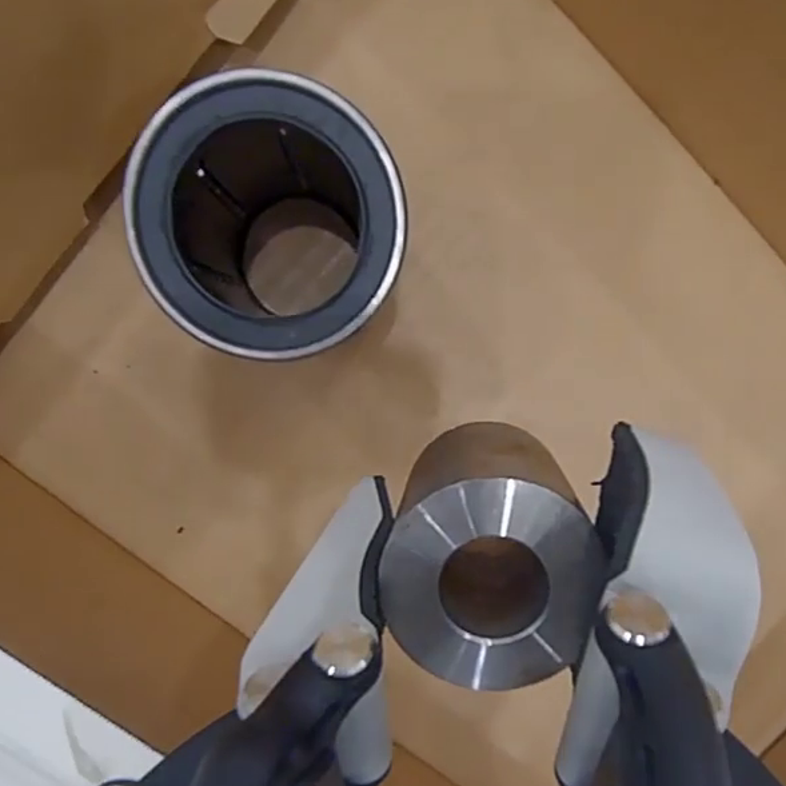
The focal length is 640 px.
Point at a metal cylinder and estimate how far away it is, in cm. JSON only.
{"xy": [491, 563], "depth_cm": 10.8}
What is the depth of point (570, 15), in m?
0.171
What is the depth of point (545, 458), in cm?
12.4
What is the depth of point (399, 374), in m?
0.191
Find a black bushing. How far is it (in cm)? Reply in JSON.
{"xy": [248, 162], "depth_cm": 13.4}
